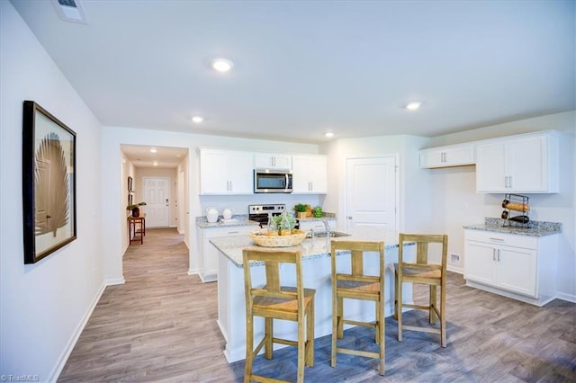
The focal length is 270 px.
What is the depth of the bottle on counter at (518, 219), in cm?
385.4
